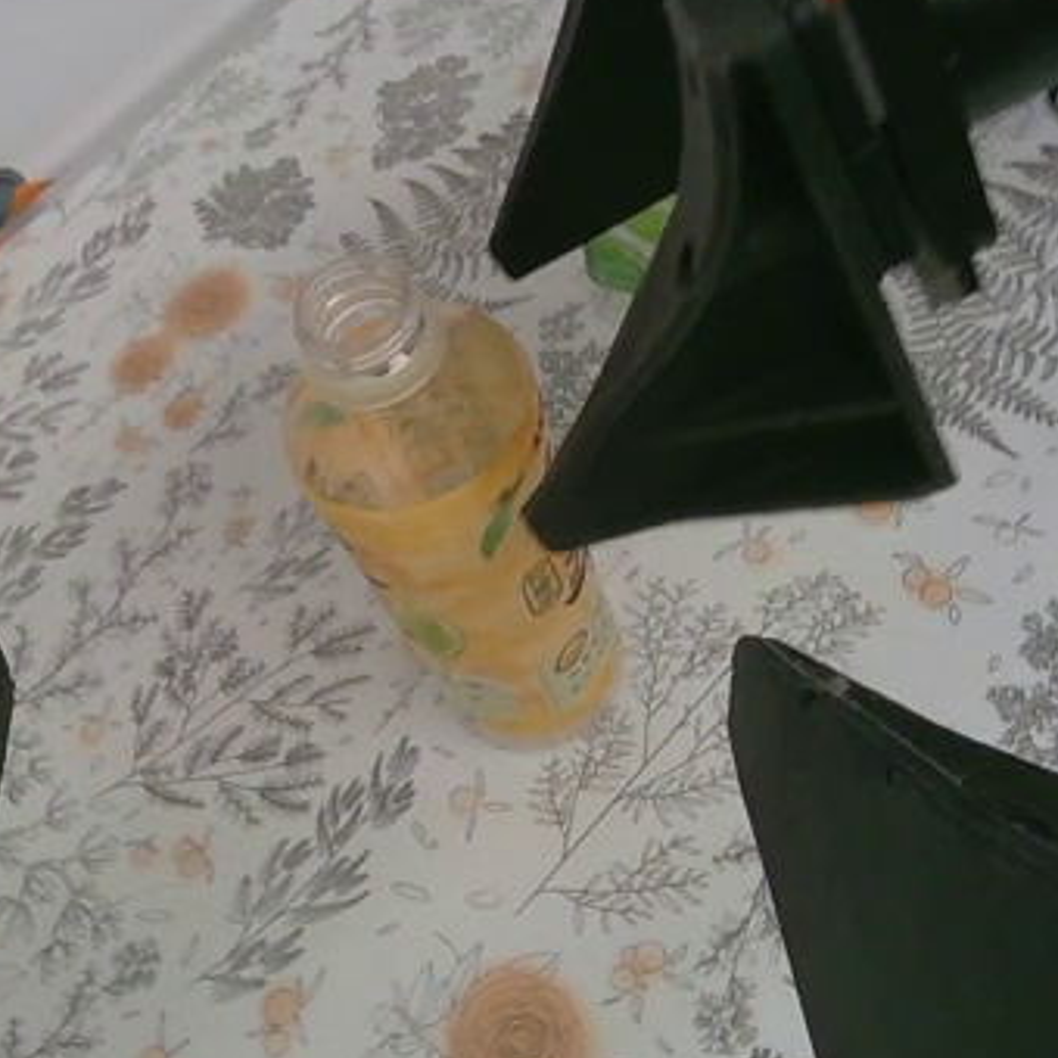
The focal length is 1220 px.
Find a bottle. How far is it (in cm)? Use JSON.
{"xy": [415, 440], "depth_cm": 26.8}
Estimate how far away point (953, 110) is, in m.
0.199
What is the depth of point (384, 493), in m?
0.273
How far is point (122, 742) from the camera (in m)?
0.463
